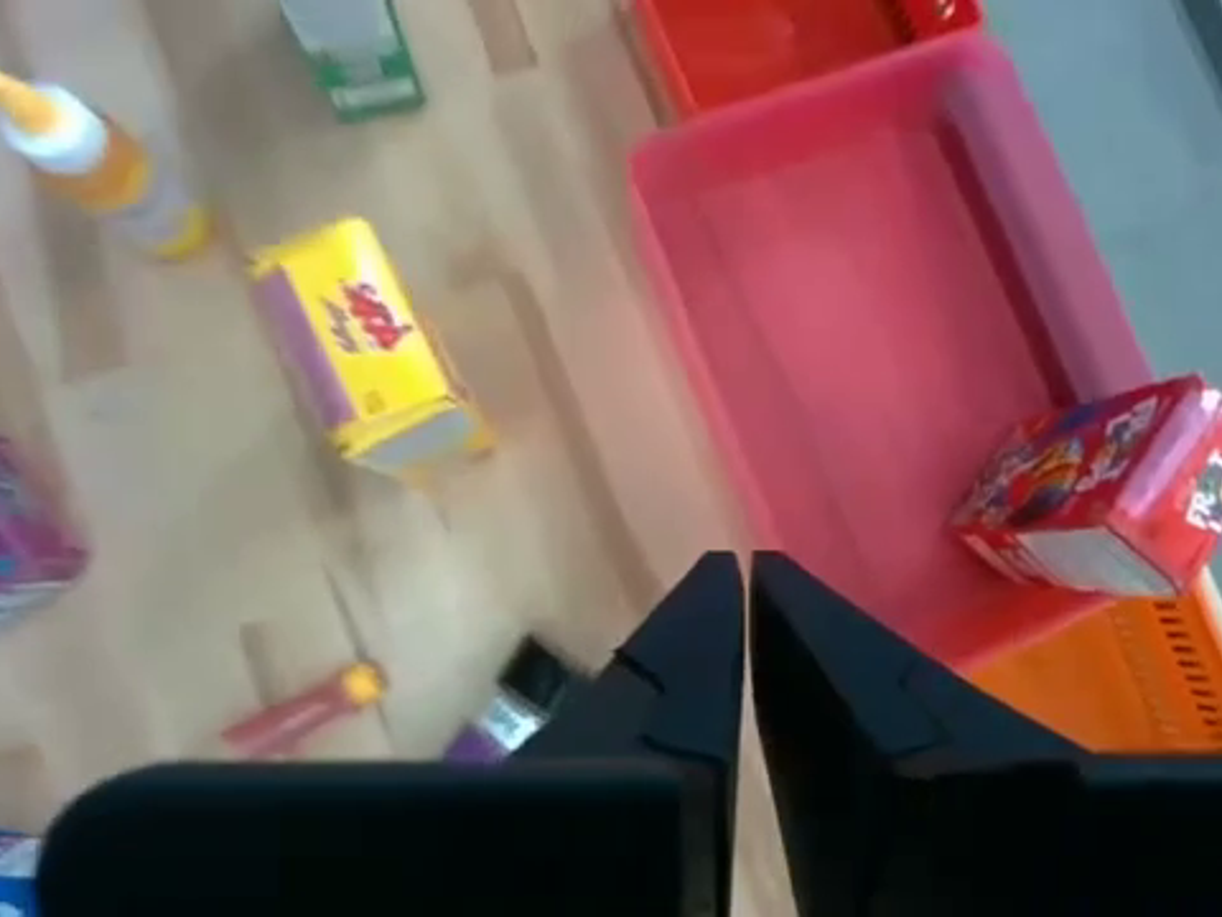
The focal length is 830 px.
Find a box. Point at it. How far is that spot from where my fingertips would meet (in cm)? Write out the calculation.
Where the fingertips would meet: pixel (759, 596), depth ~ 10.9 cm
Box: pixel (1098, 510), depth ~ 29.4 cm
Ahead = object depth - fingertip depth = 29.4 - 10.9 = 18.5 cm
Right of the fingertips ~ 13.9 cm
Down from the fingertips ~ 0.1 cm
Total distance = sqrt(ahead**2 + right**2 + down**2) = sqrt(18.5**2 + 13.9**2 + 0.1**2) = 23.1 cm
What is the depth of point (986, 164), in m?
0.41
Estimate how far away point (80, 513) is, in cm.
35.7
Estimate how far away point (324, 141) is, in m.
0.39
